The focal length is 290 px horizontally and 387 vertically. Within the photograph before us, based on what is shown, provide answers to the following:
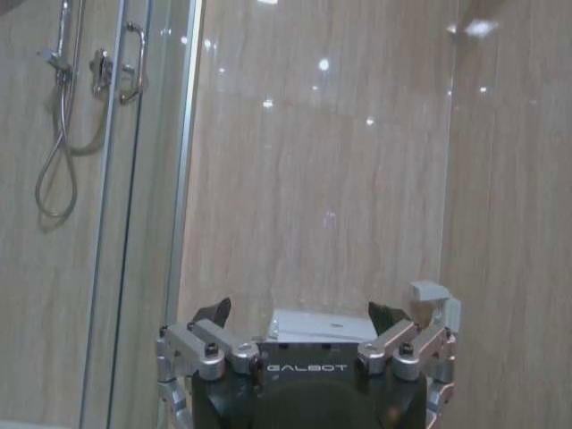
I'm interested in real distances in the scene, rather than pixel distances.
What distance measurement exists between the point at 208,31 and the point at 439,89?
0.897 metres

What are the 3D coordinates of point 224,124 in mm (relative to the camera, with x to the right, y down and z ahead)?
(-240, -262, 1055)

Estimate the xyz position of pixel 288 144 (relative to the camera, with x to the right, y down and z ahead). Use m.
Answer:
(-0.008, -0.210, 1.068)

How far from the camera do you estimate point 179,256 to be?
38.88 inches

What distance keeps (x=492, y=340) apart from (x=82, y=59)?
1.547 m

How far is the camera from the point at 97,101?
101.4 cm

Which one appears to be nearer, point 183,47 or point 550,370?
point 550,370

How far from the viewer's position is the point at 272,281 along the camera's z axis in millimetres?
1050

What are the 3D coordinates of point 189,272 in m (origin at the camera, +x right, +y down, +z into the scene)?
(-0.357, 0.139, 1.024)

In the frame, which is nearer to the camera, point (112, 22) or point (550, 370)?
point (550, 370)

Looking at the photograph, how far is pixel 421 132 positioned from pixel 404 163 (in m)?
0.115

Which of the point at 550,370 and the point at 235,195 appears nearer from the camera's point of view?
the point at 550,370

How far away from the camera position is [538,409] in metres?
0.734

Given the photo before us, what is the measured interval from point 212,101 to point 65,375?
87.0 centimetres

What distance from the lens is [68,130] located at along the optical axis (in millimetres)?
1004

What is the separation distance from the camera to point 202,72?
1.056m

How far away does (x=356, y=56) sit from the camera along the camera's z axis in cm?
109.8

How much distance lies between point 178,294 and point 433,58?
1.166 meters

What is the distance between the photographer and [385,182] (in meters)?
1.095

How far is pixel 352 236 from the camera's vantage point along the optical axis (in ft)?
3.537

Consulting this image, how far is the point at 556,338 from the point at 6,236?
1667 millimetres
